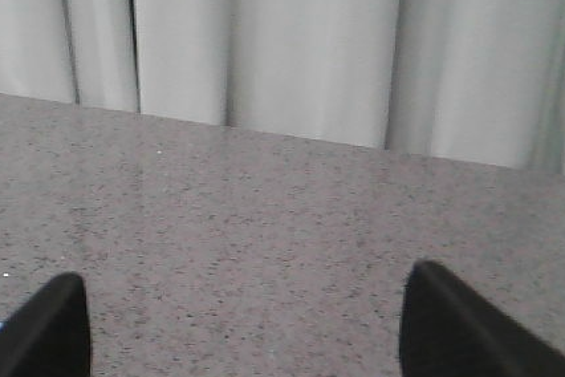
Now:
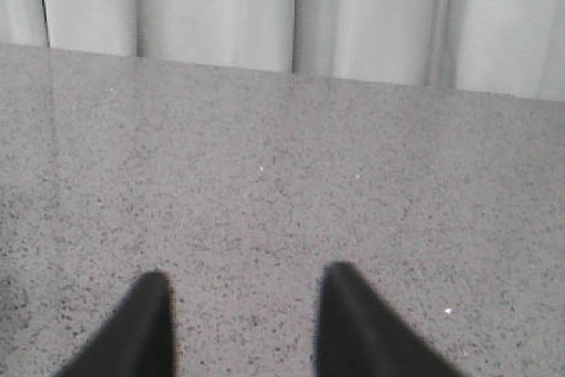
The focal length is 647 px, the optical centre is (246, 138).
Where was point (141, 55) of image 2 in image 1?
[230, 123]
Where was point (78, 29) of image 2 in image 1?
[169, 98]
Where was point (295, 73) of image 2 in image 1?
[388, 150]
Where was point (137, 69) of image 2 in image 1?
[226, 143]
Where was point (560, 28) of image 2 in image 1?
out of view
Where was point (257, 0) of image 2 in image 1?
[352, 77]
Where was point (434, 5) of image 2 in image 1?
[544, 87]
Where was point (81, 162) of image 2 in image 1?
[171, 263]
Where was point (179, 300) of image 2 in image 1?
out of view
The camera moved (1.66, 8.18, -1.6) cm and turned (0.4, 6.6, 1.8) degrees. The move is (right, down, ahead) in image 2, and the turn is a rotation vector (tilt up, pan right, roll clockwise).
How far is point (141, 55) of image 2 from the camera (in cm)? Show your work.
In image 1: (230, 123)
Lens distortion: small
With the camera's turn undone = (230, 123) rotated by (-0.4, -6.6, -1.8) degrees = (154, 129)
Shift in y = 129 - 55 = 74 px
Pixels from centre = 129 - 138 = -9 px
Depth = (focal length · move down - pixels from centre · move ahead) / shift = (647 · 8.18 - (-9) · (-1.6)) / 74 = (5292.46 - 14.4) / 74 = 5278.06 / 74 = 71.3 cm
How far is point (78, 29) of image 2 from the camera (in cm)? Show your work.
In image 1: (169, 98)
Lens distortion: small
With the camera's turn undone = (169, 98) rotated by (-0.4, -6.6, -1.8) degrees = (91, 105)
Shift in y = 105 - 29 = 76 px
Pixels from centre = 105 - 138 = -33 px
Depth = (focal length · move down - pixels from centre · move ahead) / shift = (647 · 8.18 - (-33) · (-1.6)) / 76 = (5292.46 - 52.8) / 76 = 5239.66 / 76 = 68.9 cm
